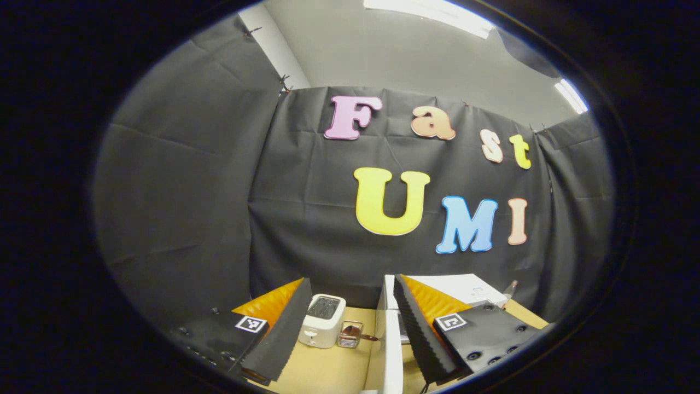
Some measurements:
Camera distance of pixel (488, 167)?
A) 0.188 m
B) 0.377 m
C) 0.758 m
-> C)
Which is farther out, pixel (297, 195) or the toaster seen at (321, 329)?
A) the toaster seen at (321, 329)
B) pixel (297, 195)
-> B)
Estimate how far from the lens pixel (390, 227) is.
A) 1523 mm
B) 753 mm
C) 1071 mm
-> B)
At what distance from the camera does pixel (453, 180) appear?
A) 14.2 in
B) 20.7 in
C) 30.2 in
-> C)
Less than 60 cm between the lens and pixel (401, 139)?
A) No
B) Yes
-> A)
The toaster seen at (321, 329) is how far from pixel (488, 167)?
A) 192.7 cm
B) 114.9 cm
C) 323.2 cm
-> B)
